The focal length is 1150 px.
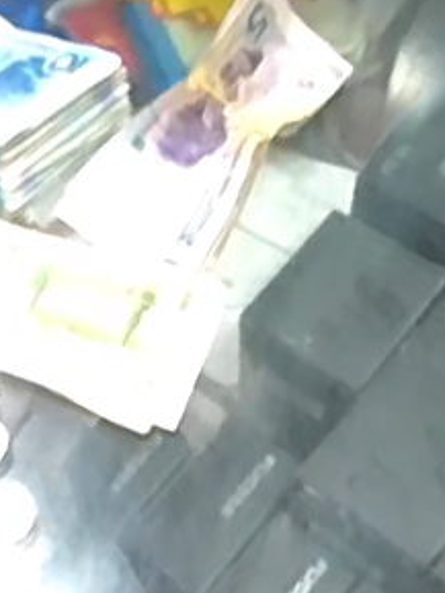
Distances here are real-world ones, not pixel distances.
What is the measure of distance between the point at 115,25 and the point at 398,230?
0.312 meters

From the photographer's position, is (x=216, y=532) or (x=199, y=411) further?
(x=199, y=411)

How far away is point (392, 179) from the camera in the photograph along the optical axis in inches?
21.07

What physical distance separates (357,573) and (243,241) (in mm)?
259

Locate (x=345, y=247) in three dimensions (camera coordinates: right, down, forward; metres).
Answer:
(0.055, -0.022, 0.527)

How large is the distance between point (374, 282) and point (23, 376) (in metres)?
0.175

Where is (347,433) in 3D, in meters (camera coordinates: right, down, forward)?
(0.051, 0.056, 0.479)

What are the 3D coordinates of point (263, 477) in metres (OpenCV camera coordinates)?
(0.018, 0.080, 0.511)

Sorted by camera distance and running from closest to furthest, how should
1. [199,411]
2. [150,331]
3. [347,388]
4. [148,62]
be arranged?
[150,331]
[347,388]
[199,411]
[148,62]

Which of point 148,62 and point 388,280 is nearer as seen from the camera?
point 388,280

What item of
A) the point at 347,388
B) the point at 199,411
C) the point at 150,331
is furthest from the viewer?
the point at 199,411

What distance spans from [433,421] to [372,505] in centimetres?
4.4

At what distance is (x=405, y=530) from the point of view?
45.6cm

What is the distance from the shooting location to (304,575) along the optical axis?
48.5cm

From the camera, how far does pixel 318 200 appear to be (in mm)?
728

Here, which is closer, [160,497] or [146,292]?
[146,292]

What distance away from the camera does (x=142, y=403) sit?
41.0 cm

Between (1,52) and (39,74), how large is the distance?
0.113ft

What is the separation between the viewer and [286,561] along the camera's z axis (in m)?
0.488

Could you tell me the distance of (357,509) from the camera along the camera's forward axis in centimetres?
46.3

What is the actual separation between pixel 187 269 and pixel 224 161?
0.171 feet

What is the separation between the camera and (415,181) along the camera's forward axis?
0.532 meters

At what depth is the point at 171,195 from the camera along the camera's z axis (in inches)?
18.25
